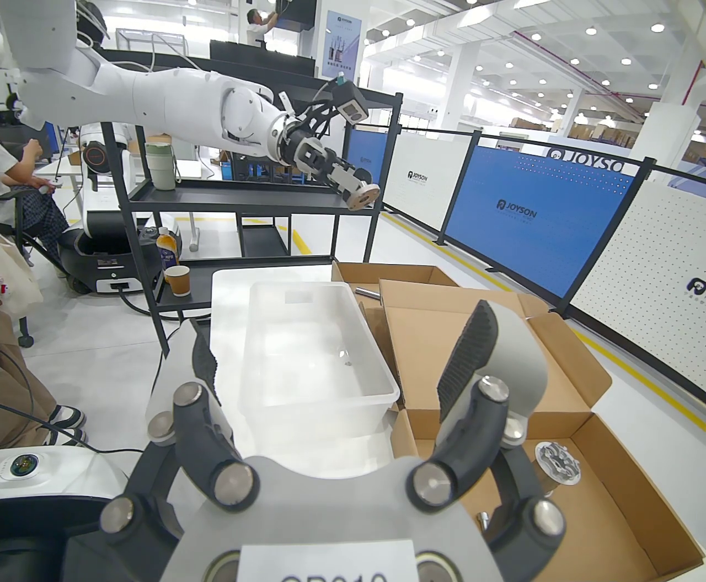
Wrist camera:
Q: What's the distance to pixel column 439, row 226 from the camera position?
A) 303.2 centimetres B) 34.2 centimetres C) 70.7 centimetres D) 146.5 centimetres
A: A) 303.2 centimetres
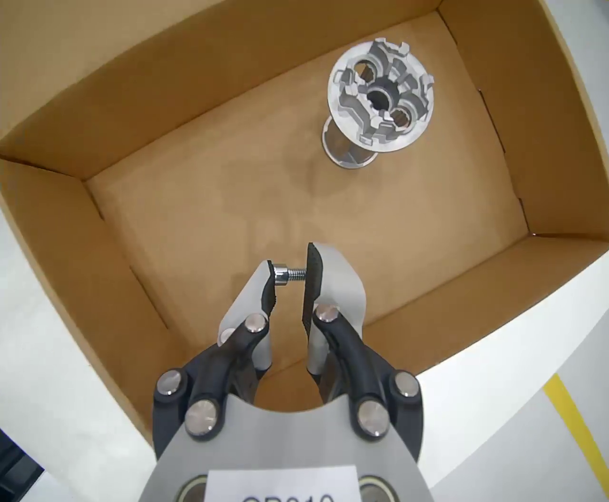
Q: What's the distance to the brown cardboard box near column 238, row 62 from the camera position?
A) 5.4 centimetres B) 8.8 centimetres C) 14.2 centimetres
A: C) 14.2 centimetres
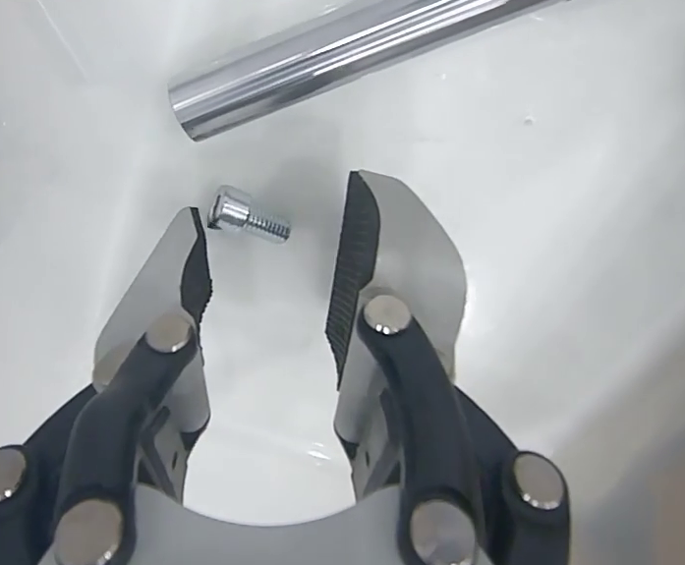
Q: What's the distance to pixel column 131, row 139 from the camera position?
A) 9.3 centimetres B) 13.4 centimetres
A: B) 13.4 centimetres
